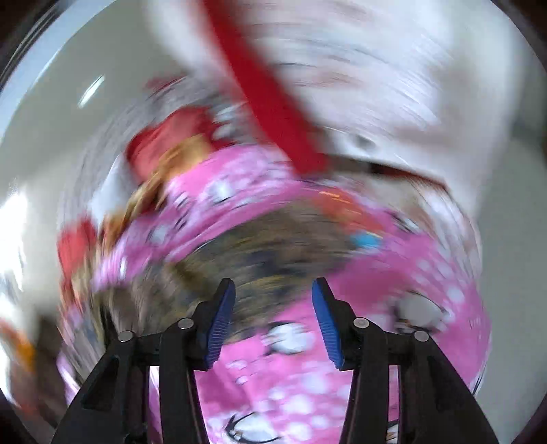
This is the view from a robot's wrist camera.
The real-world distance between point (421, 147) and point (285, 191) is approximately 20 centimeters.
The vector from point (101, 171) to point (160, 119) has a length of 37 centimeters.
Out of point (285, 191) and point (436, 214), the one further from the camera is point (285, 191).
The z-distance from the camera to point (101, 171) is 70 centimeters.
